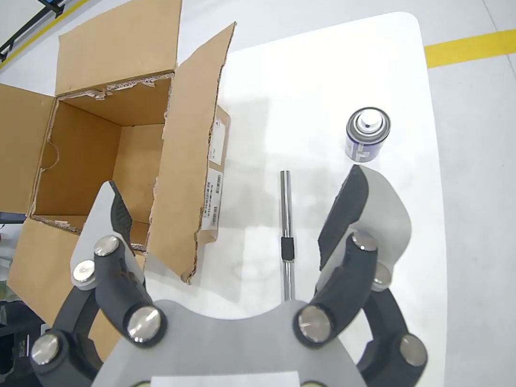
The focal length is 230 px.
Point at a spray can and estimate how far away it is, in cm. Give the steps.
Pixel: (366, 133)
Opposite edges: (347, 124), (383, 143)
Size in pixels = sqrt((383 - 347)**2 + (143 - 124)**2) = 41 px
True size ~ 4.4 cm
Depth = focal length * true size / size in pixels = 230 * 4.4 / 41 = 24.7 cm
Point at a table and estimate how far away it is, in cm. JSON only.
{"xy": [370, 65], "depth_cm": 35.0}
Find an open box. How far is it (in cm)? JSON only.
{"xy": [120, 39], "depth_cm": 33.5}
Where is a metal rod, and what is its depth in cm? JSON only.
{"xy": [287, 210], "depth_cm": 35.9}
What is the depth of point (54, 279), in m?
0.313
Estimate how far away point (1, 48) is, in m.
2.661
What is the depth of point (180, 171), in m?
0.241
